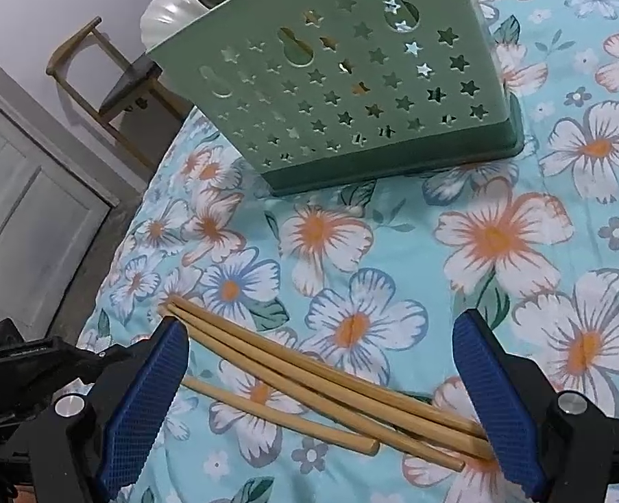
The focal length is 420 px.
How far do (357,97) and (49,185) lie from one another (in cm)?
184.7

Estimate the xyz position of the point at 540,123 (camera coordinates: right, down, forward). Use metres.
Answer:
(0.129, -0.069, 0.202)

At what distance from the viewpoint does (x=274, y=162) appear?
0.281m

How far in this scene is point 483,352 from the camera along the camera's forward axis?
0.318 ft

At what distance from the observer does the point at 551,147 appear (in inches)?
7.49

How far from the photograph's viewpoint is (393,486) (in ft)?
0.499

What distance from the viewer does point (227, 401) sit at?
0.730 feet

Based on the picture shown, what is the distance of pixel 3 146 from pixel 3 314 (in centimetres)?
71.3

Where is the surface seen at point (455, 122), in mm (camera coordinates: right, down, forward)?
(78, -68, 209)

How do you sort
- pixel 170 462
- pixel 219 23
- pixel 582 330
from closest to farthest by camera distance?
pixel 582 330, pixel 219 23, pixel 170 462

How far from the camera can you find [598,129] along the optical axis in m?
0.176

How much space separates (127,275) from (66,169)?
1675 millimetres

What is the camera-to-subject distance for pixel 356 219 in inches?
9.50

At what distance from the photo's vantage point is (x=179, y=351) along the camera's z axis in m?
0.110

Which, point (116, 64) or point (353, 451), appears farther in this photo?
point (116, 64)

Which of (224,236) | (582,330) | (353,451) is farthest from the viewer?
(224,236)

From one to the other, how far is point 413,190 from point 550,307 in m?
0.105

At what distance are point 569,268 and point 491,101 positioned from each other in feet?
0.304

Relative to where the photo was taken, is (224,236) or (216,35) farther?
(224,236)

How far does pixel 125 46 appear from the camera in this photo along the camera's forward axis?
5.233 feet

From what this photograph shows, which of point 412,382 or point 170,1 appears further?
point 170,1

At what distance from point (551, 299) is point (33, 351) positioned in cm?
30.4

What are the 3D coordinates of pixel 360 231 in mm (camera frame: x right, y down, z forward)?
(29, -11, 234)
